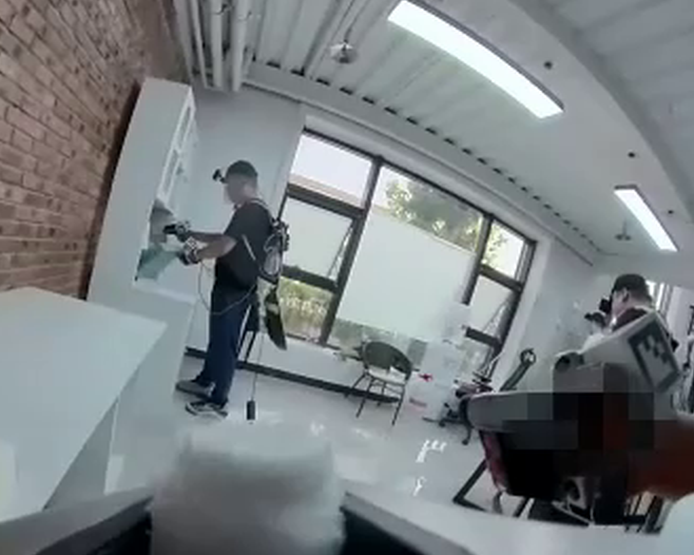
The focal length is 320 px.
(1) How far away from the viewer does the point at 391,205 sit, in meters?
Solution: 3.951 m
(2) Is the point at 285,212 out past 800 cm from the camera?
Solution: no
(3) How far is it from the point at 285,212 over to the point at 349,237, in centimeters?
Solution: 78.1 cm
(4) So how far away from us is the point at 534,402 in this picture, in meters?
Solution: 0.216 m
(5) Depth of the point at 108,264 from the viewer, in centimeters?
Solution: 138.9 cm
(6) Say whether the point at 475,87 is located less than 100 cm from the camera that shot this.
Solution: no
